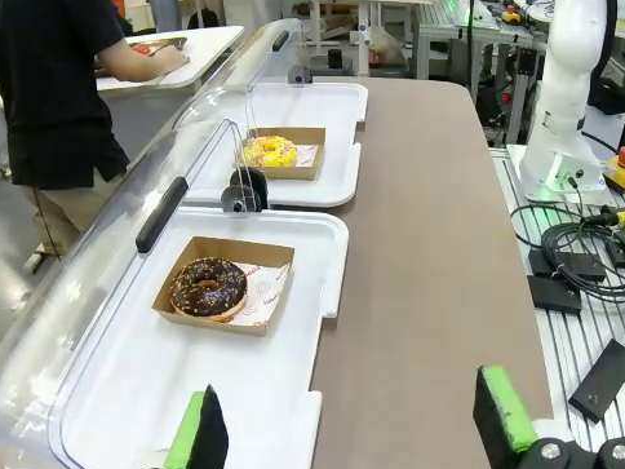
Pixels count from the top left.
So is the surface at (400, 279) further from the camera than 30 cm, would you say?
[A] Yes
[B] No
[A] Yes

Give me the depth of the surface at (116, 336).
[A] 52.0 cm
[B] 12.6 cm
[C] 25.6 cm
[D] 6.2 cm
[A] 52.0 cm

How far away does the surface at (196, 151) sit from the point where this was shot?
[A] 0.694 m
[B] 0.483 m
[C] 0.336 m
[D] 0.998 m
[B] 0.483 m

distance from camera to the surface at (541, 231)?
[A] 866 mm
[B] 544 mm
[A] 866 mm

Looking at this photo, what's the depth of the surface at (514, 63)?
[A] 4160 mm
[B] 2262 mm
[B] 2262 mm

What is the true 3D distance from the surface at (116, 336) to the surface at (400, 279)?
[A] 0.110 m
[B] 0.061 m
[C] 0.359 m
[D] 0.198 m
[C] 0.359 m

